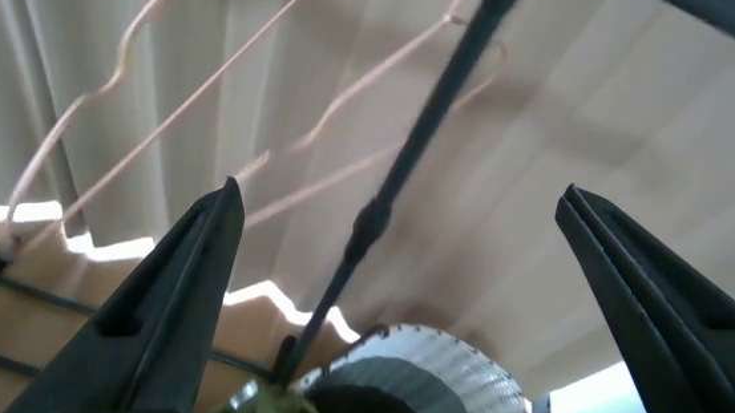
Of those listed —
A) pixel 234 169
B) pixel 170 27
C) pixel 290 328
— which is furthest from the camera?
pixel 290 328

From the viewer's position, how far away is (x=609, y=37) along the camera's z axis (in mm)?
596

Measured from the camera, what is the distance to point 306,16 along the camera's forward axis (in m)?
0.599

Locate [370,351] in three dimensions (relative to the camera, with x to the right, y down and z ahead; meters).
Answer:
(0.005, 0.263, 0.781)

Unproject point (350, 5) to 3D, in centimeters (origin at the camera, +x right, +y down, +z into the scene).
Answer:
(-2.3, -26.4, 58.0)

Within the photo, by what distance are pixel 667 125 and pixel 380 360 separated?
0.646m

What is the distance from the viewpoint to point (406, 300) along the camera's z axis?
1112mm

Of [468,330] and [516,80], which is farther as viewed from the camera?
[468,330]

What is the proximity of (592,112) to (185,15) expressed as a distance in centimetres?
61.7

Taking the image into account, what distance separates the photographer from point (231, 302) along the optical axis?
3.667 ft

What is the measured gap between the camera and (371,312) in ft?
3.855

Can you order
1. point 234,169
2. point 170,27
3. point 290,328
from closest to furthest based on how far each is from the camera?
point 170,27, point 234,169, point 290,328

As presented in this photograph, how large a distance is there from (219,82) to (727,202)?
815 mm

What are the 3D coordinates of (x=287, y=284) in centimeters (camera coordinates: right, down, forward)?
(-21.6, 21.4, 117.8)

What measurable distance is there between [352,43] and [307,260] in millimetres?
596

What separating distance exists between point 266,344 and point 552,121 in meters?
0.819

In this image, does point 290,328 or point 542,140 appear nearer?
point 542,140

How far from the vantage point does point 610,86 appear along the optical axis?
0.647m

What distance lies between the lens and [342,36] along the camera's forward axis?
613 millimetres

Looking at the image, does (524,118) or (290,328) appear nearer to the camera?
(524,118)

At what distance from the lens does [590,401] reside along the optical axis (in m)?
1.027

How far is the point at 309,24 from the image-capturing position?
0.606m

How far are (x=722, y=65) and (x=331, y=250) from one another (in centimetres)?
76.8
